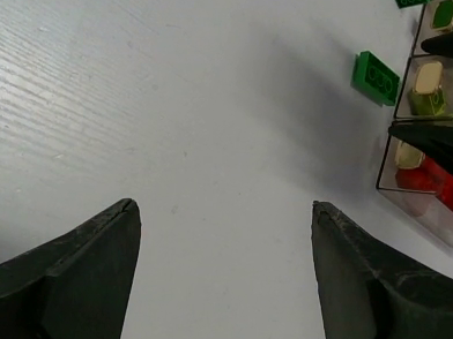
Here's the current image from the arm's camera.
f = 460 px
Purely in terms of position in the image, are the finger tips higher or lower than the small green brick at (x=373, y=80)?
lower
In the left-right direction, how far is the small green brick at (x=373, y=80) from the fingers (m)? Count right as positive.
0.130
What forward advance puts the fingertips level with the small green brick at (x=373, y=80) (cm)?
25.1
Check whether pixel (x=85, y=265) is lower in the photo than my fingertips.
yes
